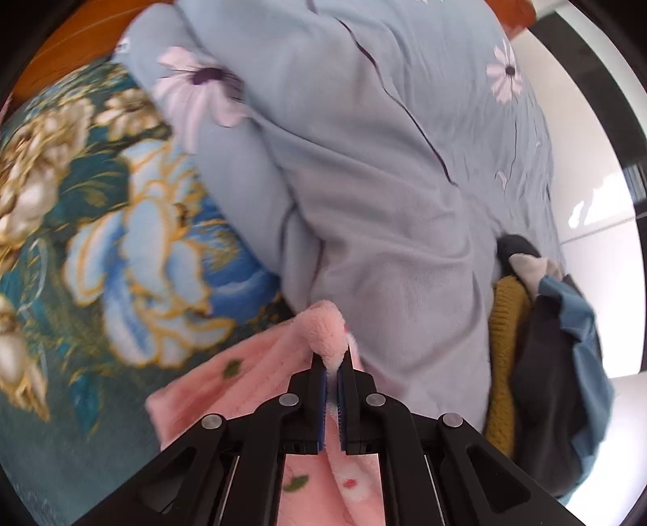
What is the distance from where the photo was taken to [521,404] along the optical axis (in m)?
0.176

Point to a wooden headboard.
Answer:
(68, 53)

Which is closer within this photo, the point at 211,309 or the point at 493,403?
the point at 211,309

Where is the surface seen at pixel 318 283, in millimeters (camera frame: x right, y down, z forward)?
(-4, 0, 132)

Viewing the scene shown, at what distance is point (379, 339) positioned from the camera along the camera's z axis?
12.6cm

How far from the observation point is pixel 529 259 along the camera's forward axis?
0.842ft

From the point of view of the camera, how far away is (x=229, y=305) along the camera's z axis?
0.163 metres

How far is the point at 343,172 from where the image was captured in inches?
4.51

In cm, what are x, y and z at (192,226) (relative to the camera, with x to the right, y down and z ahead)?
(-9.8, -4.1, 16.0)

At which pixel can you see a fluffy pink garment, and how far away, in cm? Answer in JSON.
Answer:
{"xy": [251, 376], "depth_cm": 11.0}

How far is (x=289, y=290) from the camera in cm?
14.8

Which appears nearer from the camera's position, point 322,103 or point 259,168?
point 322,103

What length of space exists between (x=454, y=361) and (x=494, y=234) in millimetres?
271

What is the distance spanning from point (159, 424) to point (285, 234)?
13.5 centimetres

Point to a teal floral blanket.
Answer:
(81, 251)

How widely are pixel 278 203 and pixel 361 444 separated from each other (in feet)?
0.413

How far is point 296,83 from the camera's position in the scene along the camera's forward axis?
9.9 centimetres

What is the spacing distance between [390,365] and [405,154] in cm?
11.3

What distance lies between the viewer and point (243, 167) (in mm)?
132

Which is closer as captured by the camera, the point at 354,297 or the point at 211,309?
the point at 354,297

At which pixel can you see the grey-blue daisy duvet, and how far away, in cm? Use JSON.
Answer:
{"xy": [364, 182], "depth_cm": 11.4}
